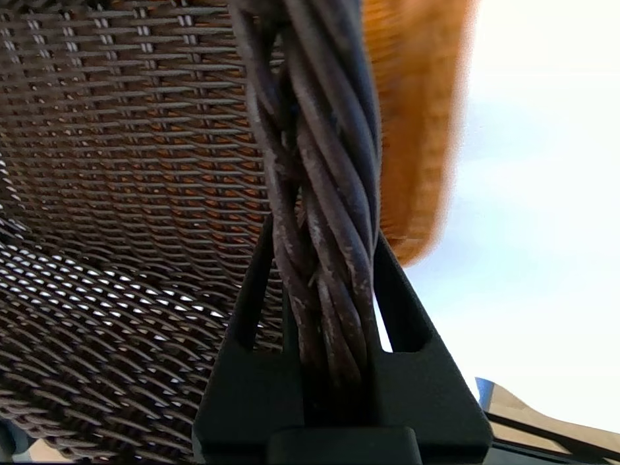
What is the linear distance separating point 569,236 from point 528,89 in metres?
0.12

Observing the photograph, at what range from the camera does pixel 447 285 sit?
382 mm

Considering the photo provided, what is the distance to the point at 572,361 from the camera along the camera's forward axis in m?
0.39

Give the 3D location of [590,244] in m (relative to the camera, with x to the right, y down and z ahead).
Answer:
(0.223, 0.009, 0.366)

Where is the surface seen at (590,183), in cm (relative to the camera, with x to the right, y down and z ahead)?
(21.3, -3.7, 35.1)

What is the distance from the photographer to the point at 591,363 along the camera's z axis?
1.280ft

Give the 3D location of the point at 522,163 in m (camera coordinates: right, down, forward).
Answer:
(0.164, -0.054, 0.354)

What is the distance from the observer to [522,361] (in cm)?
39.5

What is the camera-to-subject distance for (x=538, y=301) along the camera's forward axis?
0.38 meters

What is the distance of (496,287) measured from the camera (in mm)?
382

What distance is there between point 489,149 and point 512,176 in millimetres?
29

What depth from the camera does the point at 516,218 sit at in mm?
368

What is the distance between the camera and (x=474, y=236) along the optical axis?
1.221 feet

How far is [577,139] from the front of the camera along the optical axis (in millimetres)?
343

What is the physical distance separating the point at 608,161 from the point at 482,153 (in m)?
0.09
